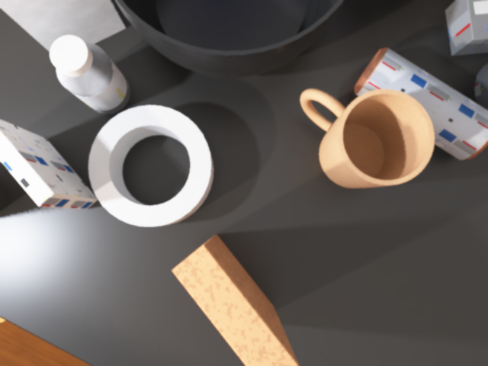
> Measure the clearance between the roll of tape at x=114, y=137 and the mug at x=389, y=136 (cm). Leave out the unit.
9.7
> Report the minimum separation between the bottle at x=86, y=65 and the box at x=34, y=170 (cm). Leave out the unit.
5.6
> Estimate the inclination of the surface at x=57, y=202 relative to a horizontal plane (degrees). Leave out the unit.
90
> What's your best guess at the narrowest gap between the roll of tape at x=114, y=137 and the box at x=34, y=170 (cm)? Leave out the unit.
1.2
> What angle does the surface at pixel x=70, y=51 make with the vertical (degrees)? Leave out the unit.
90
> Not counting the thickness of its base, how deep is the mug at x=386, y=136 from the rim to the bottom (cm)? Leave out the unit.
9.8
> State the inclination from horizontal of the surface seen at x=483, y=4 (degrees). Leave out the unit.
0
